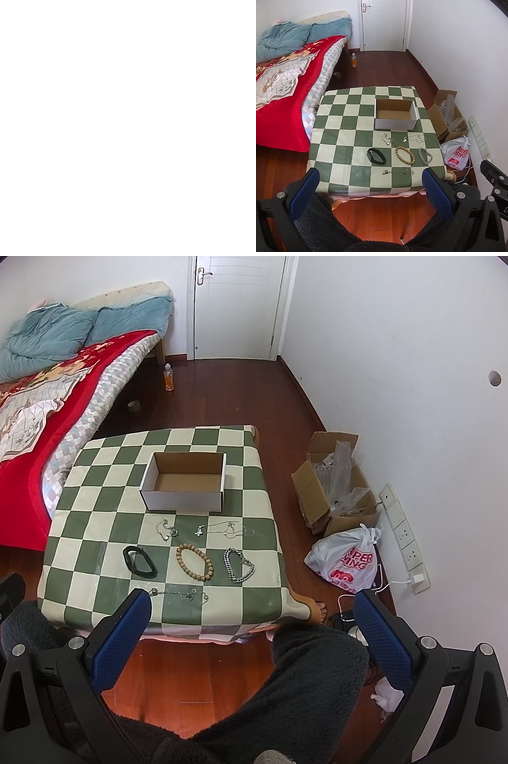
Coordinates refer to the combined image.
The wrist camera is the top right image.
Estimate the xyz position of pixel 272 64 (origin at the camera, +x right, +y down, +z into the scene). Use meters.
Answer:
(-1.398, -0.845, 1.008)

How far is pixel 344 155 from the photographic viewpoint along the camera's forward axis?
1.492 ft

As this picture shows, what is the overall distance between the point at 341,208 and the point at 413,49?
7.952 ft

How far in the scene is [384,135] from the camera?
1.703 ft

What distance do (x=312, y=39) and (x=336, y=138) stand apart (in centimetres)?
191.5

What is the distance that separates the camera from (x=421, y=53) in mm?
1628

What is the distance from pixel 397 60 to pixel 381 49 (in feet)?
1.826

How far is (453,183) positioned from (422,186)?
0.175m

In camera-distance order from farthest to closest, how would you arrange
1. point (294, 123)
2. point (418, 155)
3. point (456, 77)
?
point (456, 77) > point (294, 123) > point (418, 155)

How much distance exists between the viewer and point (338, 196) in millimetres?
394

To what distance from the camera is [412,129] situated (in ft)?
1.789

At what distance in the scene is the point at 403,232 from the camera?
1.941ft

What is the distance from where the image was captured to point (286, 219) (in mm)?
37

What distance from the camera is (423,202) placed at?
72.3 cm

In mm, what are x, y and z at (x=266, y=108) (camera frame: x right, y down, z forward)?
(-688, -120, 505)

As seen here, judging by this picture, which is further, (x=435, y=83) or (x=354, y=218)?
(x=435, y=83)

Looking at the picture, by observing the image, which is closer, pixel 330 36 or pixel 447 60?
pixel 447 60
